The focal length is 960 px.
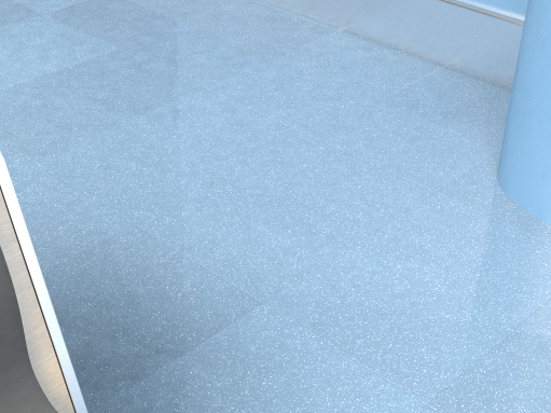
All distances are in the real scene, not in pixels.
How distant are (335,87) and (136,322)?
1434 millimetres

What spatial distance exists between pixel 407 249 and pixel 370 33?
143 centimetres

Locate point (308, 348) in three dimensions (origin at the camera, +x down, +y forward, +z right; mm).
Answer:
(332, 2236, 77)

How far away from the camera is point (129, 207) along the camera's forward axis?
272 cm

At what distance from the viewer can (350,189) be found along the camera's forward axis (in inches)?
112

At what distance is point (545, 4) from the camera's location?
2.51 metres

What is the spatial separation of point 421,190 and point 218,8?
158 cm

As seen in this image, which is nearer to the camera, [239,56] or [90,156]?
[90,156]

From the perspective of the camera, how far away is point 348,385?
214 centimetres

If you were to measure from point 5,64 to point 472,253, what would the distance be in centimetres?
191

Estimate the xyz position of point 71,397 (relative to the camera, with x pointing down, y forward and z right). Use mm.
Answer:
(325, 1610, -346)

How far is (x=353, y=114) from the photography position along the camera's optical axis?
128 inches

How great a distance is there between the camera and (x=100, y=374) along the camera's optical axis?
2.14 meters

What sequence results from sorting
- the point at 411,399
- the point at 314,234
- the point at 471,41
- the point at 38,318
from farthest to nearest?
1. the point at 471,41
2. the point at 314,234
3. the point at 411,399
4. the point at 38,318

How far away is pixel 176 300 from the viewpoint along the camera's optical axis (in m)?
2.37

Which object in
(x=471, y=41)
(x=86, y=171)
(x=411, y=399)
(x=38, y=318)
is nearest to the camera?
(x=38, y=318)

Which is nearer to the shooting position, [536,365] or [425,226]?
[536,365]

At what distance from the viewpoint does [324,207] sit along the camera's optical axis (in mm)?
2753

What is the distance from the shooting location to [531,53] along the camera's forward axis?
2.61m

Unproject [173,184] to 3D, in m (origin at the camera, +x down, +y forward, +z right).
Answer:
(-0.06, 2.83, -0.31)

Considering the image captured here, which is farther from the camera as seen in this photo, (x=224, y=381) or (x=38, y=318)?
(x=224, y=381)

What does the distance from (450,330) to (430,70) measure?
1492mm

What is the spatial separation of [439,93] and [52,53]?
1455mm
